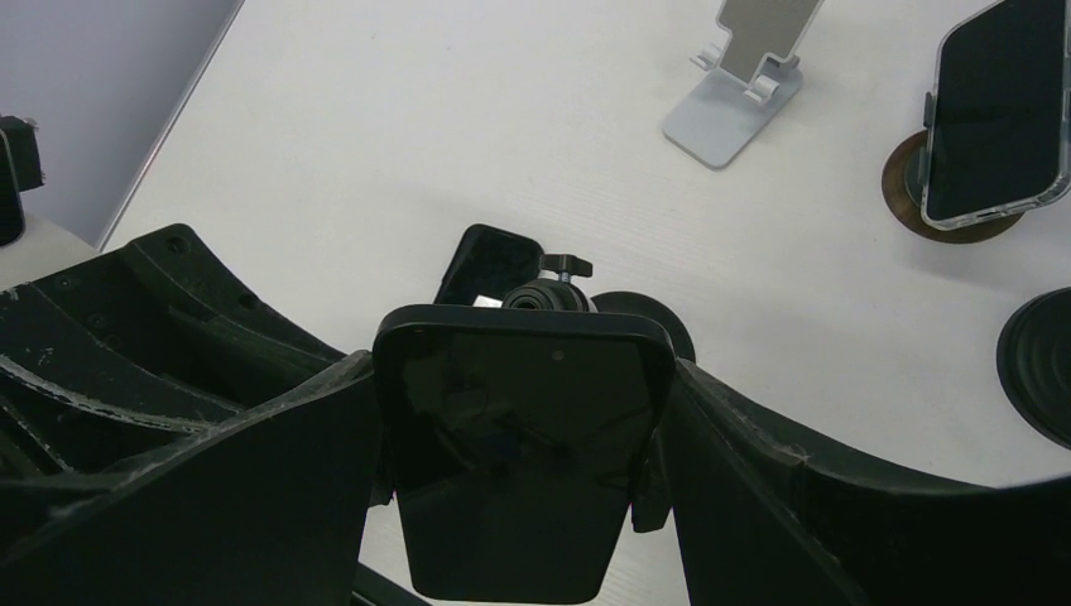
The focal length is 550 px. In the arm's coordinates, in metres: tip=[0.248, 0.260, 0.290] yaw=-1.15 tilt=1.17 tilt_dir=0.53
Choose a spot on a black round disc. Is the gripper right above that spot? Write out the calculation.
Black round disc: at (1036, 337)
Where the gripper would land: (522, 367)
Error right in the picture ≈ 0.277 m
Error up in the picture ≈ 0.051 m
Picture right, in the arm's axes = (cos(yaw), sin(yaw)) = (cos(-1.15), sin(-1.15)) = (0.408, -0.913)
Picture up, in the arm's axes = (-sin(yaw), cos(yaw)) = (0.913, 0.408)
Move = error right · picture right + error up · picture up = 0.277 · (0.408, -0.913) + 0.051 · (0.913, 0.408) = (0.160, -0.232) m
New position = tip + move = (0.248, 0.260) + (0.160, -0.232) = (0.408, 0.028) m
Length of the move = √(0.160² + (-0.232)²) = 0.282 m
Lined up (within 0.02 m)? 0.282 ≥ 0.02, so no
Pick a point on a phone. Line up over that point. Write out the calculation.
Phone: at (522, 392)
Where the gripper would land: (522, 367)
Error right in the picture ≈ 0.004 m
Error up in the picture ≈ -0.010 m
Picture right, in the arm's axes = (cos(yaw), sin(yaw)) = (cos(-1.15), sin(-1.15)) = (0.408, -0.913)
Picture up, in the arm's axes = (-sin(yaw), cos(yaw)) = (0.913, 0.408)
Move = error right · picture right + error up · picture up = 0.004 · (0.408, -0.913) + (-0.010) · (0.913, 0.408) = (-0.007, -0.008) m
New position = tip + move = (0.248, 0.260) + (-0.007, -0.008) = (0.241, 0.252) m
Length of the move = √((-0.007)² + (-0.008)²) = 0.011 m
Lined up already (within 0.02 m)? 0.011 < 0.02, so yes
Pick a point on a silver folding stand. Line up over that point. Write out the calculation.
Silver folding stand: at (753, 82)
Where the gripper would land: (522, 367)
Error right in the picture ≈ 0.116 m
Error up in the picture ≈ 0.247 m
Picture right, in the arm's axes = (cos(yaw), sin(yaw)) = (cos(-1.15), sin(-1.15)) = (0.408, -0.913)
Picture up, in the arm's axes = (-sin(yaw), cos(yaw)) = (0.913, 0.408)
Move = error right · picture right + error up · picture up = 0.116 · (0.408, -0.913) + 0.247 · (0.913, 0.408) = (0.273, -0.005) m
New position = tip + move = (0.248, 0.260) + (0.273, -0.005) = (0.521, 0.255) m
Length of the move = √(0.273² + (-0.005)²) = 0.273 m
Lined up already (within 0.02 m)? 0.273 ≥ 0.02, so no
